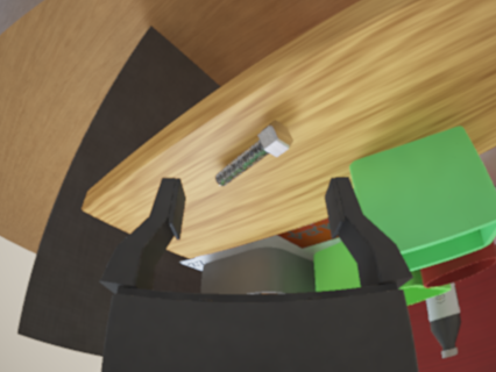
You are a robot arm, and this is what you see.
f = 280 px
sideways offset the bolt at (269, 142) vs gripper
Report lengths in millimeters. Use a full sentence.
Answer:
For the fingers to line up with the bolt at (269, 142), the hand should shift 10 mm to the right.
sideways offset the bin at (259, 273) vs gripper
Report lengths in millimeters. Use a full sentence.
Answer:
For the fingers to line up with the bin at (259, 273), the hand should shift 10 mm to the right.
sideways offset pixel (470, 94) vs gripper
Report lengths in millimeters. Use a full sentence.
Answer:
For the fingers to line up with pixel (470, 94), the hand should shift 154 mm to the right.
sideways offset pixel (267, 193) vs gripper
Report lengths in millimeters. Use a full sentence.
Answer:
For the fingers to line up with pixel (267, 193), the hand should shift 14 mm to the right.
